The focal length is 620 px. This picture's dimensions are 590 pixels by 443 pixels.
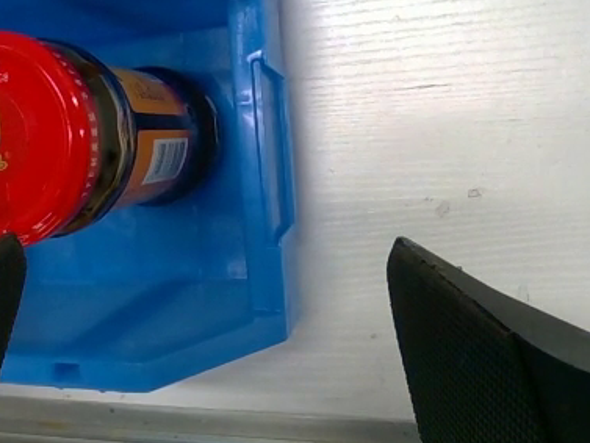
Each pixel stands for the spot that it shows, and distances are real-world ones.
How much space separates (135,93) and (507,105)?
0.16 metres

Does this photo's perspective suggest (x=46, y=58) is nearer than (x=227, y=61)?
Yes

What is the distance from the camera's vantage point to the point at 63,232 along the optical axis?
18.5 cm

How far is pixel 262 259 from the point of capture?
0.25 m

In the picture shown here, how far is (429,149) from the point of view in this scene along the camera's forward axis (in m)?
0.28

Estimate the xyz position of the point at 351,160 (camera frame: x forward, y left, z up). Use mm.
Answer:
(289, -26, 29)

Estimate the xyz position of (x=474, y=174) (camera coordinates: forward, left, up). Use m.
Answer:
(0.279, -0.079, 0.021)

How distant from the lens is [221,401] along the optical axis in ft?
1.05

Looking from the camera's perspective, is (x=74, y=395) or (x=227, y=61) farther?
(x=74, y=395)

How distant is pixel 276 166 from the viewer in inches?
9.92

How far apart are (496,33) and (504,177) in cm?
6.2

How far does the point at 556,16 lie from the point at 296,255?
0.15m

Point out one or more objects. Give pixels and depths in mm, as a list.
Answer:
- metal rail (199, 439): 325 mm

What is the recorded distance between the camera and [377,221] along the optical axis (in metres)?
0.29

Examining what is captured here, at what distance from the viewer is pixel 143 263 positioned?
1.031 feet

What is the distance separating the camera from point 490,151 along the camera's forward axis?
0.906 ft

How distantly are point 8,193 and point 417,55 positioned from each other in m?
0.19

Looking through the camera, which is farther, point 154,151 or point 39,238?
point 154,151
